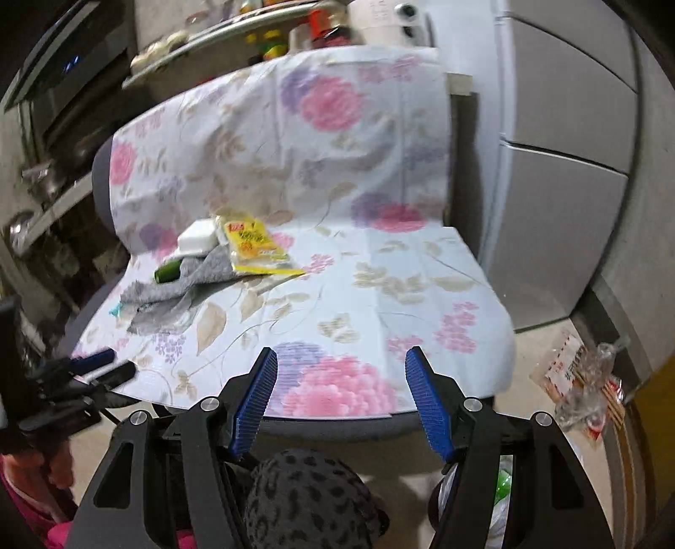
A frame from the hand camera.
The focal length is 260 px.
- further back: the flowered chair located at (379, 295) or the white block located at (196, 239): The white block
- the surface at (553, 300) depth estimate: 635 millimeters
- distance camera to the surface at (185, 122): 358 millimeters
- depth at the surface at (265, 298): 345 millimeters
